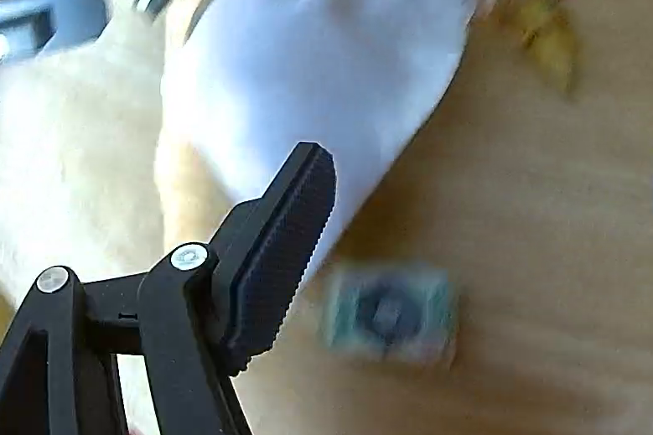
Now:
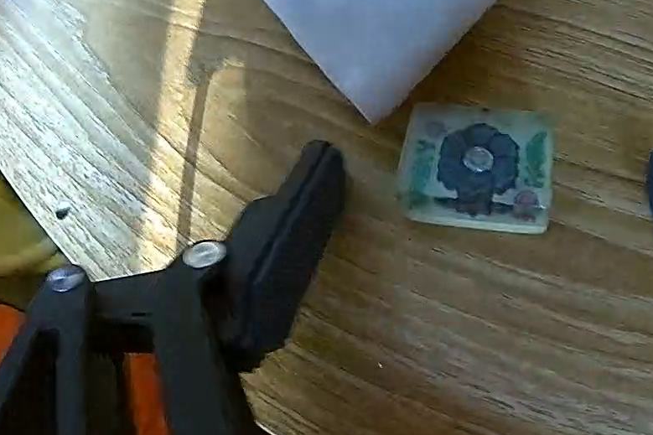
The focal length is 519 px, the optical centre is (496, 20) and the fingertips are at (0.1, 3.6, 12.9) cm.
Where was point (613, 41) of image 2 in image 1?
[526, 168]
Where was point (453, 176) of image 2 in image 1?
[367, 326]
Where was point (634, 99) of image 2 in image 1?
[546, 228]
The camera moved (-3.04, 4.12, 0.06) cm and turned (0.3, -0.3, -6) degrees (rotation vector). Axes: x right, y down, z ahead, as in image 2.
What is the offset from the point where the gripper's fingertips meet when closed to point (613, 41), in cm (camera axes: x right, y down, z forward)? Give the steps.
Same point in image 1: (526, 168)
Lens distortion: small
Corrected for the turn = (526, 168) rotated by (-0.3, 0.3, 6) degrees = (513, 173)
Parallax in y = 173 − 41 = 132 px
Pixels from centre = 173 − 20 = 153 px
Depth = (focal length × move down − pixels from centre × move ahead) ÷ parallax = (519 × 4.12 − 153 × 0.06) ÷ 132 = (2138.28 − 9.18) ÷ 132 = 2129.1 ÷ 132 = 16.1 cm
Right of the camera = (x − centre x) × depth ÷ focal length = (613 − 496) × 16.1 ÷ 519 = 3.6 cm
Down from the camera = (y − centre y) × depth ÷ focal length = (41 − 20) × 16.1 ÷ 519 = 0.7 cm
From the fingertips = (right, down, depth) − fingertips = (3.6, 0.7, 16.1) − (0.1, 3.6, 12.9) = (3.5, -2.9, 3.2) cm
Between the fingers? no
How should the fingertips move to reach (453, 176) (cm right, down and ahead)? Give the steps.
Same point in image 1: (367, 326)
Lens distortion: too large to triangulate
Depth by eye ≈ 11.4 cm
Right of the camera = (x − centre x) × depth ÷ focal length = (453 − 496) × 11.4 ÷ 519 = -0.9 cm
Down from the camera = (y − centre y) × depth ÷ focal length = (176 − 20) × 11.4 ÷ 519 = 3.4 cm
From the fingertips = (right, down, depth) − fingertips = (-0.9, 3.4, 11.4) − (0.1, 3.6, 12.9) = (-1.0, -0.2, -1.5) cm
Between the fingers? yes
